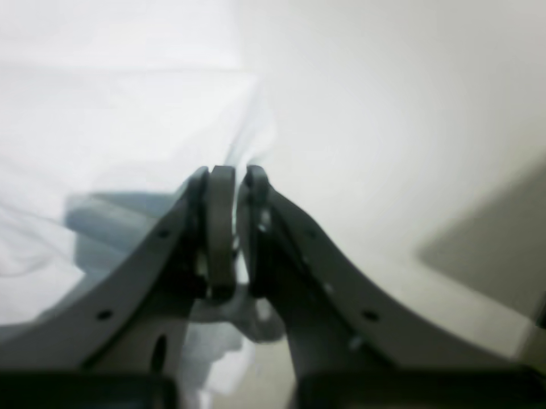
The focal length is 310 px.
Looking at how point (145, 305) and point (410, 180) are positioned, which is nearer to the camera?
point (145, 305)

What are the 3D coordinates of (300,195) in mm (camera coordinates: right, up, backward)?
(16, 5, -184)

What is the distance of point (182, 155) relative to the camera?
0.146 m

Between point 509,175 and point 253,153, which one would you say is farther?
point 509,175

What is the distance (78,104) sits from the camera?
0.137 metres

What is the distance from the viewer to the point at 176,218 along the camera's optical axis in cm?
9.1

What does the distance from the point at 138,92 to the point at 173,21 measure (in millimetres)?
36

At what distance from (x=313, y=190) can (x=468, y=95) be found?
0.404 feet

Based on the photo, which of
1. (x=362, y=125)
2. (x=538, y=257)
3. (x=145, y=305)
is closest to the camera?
(x=145, y=305)

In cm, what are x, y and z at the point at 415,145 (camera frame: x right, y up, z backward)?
(9.0, 3.8, -20.4)

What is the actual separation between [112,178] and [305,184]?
103 millimetres

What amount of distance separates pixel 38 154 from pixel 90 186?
0.028m

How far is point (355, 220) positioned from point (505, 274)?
6.22 inches

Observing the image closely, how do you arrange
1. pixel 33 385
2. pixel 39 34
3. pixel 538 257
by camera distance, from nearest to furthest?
pixel 33 385 → pixel 39 34 → pixel 538 257

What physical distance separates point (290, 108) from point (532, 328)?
0.304 meters

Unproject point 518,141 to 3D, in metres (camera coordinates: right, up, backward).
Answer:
(0.177, 0.046, -0.234)

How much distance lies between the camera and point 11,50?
123 millimetres

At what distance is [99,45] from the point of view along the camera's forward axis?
13.4 centimetres

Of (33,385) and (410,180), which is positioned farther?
(410,180)

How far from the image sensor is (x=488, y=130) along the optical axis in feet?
0.728

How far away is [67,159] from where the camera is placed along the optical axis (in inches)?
5.39

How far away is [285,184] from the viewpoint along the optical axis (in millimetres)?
179

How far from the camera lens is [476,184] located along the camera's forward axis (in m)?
0.230
